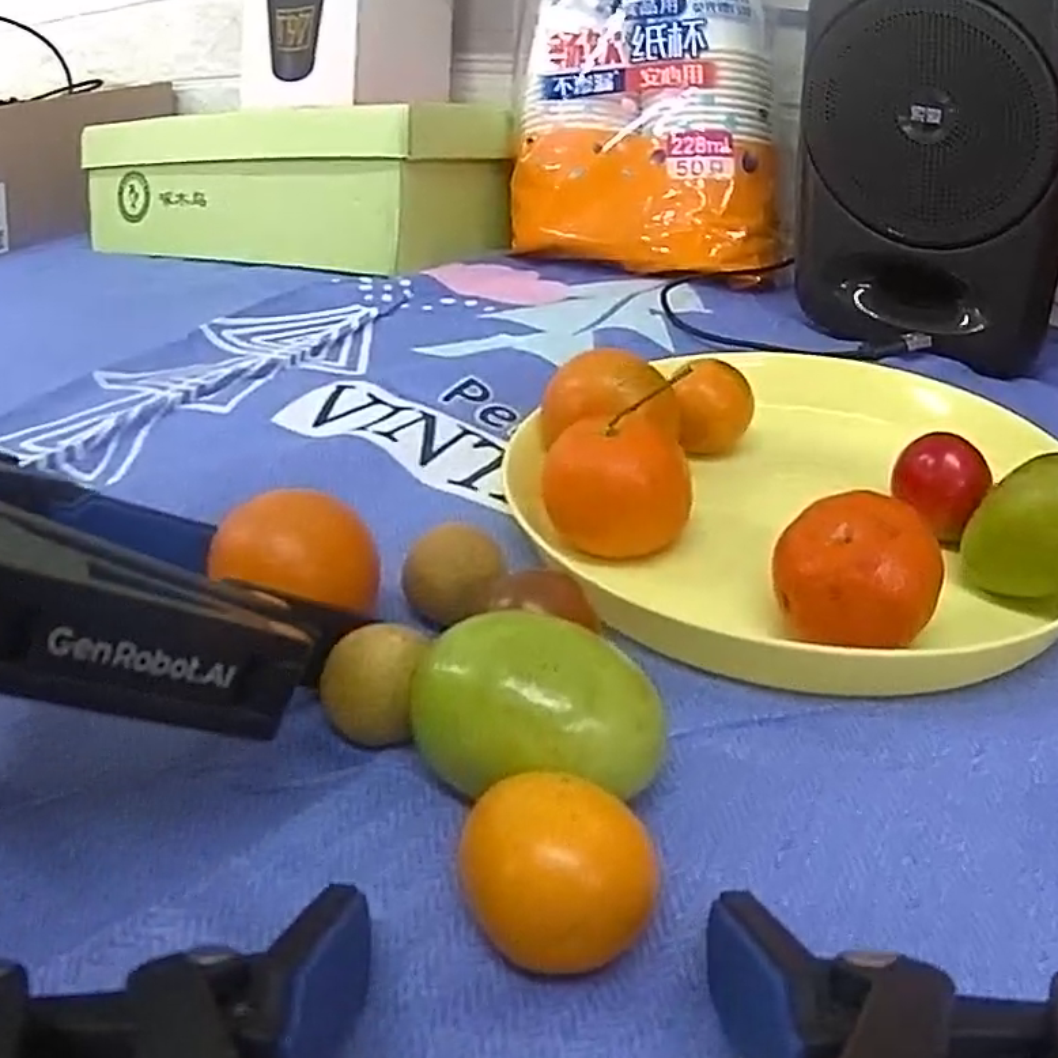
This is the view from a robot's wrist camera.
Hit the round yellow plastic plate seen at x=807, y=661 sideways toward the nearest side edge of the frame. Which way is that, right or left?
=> right
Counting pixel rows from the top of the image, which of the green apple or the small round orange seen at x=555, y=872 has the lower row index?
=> the green apple
